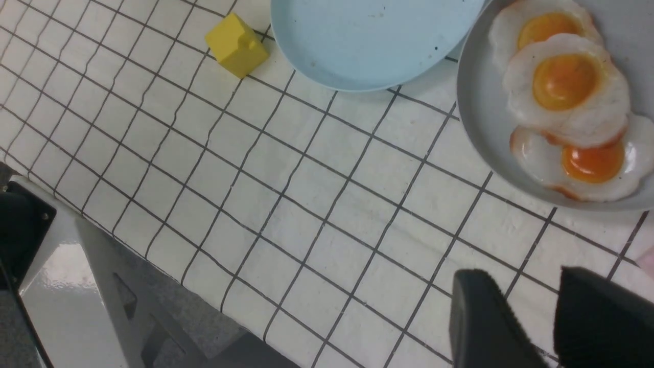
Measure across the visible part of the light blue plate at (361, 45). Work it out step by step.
True size ≈ 15.1 cm
Edge pixels: (279, 45), (455, 45)
Apparent size = 455 − 279 = 176 px
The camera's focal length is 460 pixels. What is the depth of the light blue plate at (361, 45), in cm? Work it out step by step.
Distance = focal length × true size ÷ apparent size = 460 × 15.1 ÷ 176 = 39.5 cm
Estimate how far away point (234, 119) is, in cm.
43.0
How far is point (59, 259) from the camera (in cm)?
48.5
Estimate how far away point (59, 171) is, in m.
0.504
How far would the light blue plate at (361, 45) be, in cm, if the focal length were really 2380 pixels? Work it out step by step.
Distance = focal length × true size ÷ apparent size = 2380 × 15.1 ÷ 176 = 204.2 cm
